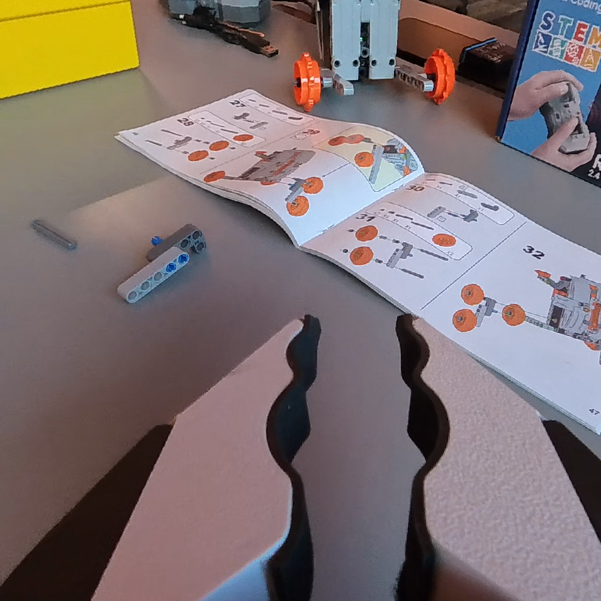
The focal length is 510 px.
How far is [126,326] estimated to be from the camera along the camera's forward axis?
10.14 inches

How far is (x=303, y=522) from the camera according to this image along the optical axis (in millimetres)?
74

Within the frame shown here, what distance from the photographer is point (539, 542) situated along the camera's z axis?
0.210 feet

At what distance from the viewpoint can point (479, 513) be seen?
0.070 m

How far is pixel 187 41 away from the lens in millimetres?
551

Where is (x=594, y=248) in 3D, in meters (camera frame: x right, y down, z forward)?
(0.183, -0.030, 0.298)

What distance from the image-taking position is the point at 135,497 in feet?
0.263

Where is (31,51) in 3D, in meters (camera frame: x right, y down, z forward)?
(-0.194, -0.179, 0.437)

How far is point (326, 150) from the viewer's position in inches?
13.99

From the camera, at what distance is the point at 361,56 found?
1.499 feet

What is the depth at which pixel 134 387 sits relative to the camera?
0.753 feet

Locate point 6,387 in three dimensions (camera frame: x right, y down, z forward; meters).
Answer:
(-0.123, 0.040, 0.232)
